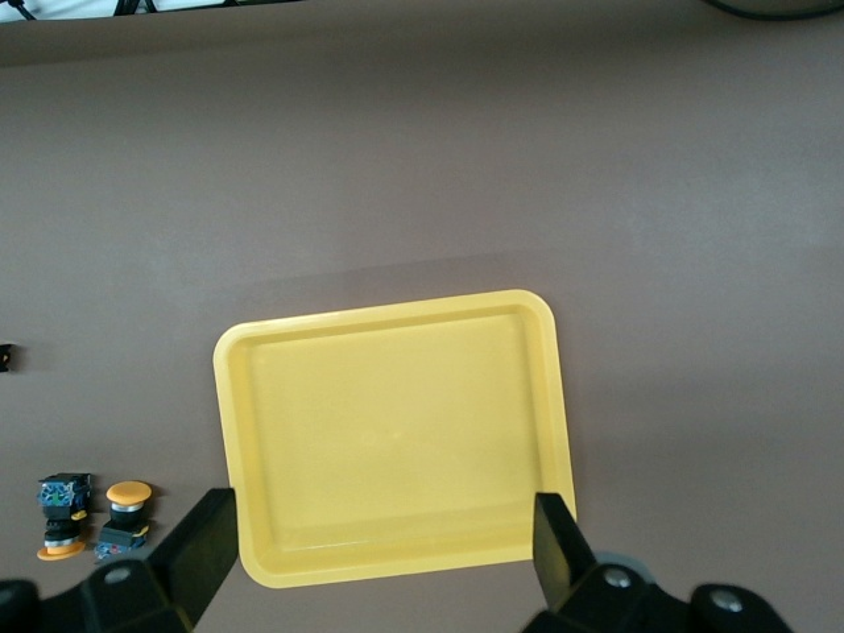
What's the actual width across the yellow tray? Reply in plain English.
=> Looks like 12.9 in.
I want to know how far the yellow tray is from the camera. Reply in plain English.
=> About 20.5 in from the camera.
